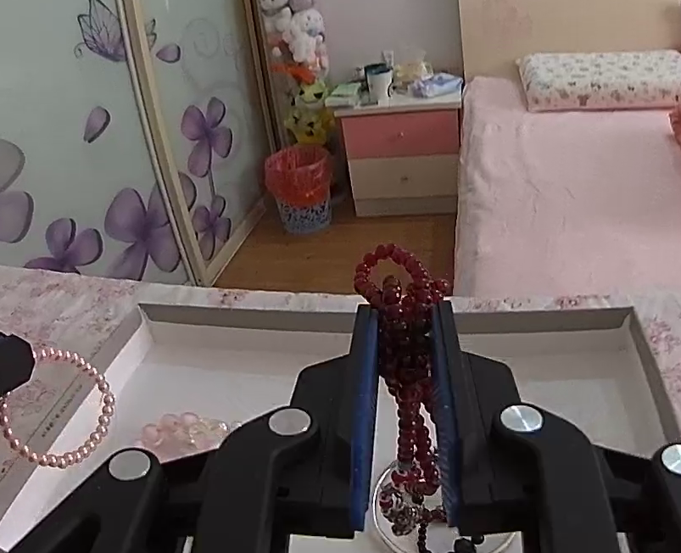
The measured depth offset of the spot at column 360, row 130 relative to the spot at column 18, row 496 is 166 cm.
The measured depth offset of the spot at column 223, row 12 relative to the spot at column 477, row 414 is 175 cm.
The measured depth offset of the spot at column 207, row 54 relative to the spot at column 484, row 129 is 26 cm.
